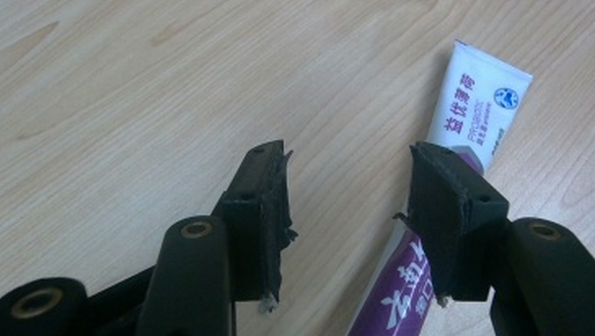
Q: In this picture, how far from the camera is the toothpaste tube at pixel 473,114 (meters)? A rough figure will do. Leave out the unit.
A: 0.17
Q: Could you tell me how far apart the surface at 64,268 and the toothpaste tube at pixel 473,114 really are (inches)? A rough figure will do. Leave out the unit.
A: 9
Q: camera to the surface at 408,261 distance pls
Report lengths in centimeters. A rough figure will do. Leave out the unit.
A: 14
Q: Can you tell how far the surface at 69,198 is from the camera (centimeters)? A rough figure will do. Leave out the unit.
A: 19
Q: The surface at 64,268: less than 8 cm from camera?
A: No
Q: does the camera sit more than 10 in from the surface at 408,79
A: No
